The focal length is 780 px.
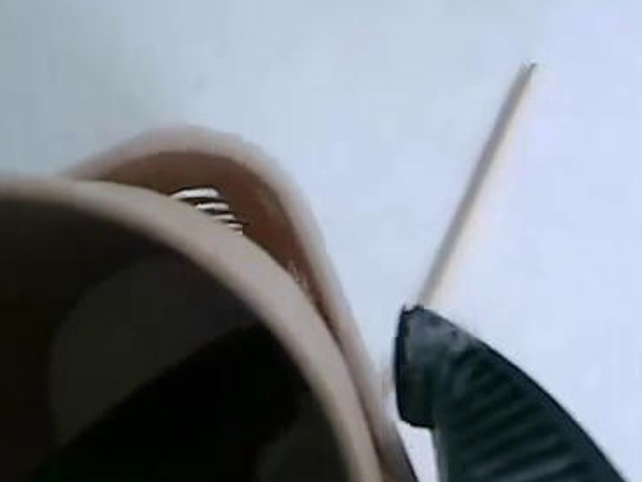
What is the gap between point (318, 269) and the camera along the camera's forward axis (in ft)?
0.859

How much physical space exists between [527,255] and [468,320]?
0.032 metres

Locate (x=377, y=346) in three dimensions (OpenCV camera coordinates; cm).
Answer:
(1.9, 3.5, 26.3)

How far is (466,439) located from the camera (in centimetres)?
10.0

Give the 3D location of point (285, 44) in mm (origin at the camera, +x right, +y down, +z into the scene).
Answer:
(-12, -67, 267)

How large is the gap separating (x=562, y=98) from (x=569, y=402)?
108 mm

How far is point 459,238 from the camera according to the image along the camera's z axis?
0.272m

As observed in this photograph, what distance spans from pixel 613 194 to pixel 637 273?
1.16 inches

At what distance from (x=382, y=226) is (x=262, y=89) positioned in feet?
0.202

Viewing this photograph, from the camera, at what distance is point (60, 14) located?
0.834 feet

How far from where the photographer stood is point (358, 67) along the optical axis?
0.271 meters

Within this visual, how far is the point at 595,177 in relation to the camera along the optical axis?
0.283m

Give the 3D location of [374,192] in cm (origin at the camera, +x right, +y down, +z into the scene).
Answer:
(1.8, -1.6, 26.8)

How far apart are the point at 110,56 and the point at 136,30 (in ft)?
0.041

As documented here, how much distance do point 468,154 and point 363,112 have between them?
40 millimetres

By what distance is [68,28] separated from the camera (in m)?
0.254

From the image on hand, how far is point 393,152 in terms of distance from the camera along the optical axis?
0.888 ft

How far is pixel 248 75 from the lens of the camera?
264 millimetres
